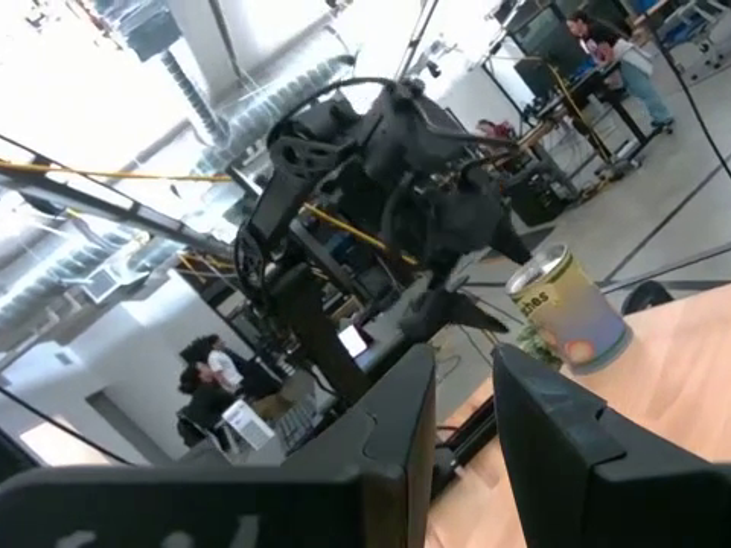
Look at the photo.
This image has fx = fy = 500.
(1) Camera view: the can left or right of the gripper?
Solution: right
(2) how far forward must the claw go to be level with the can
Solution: roughly 286 mm
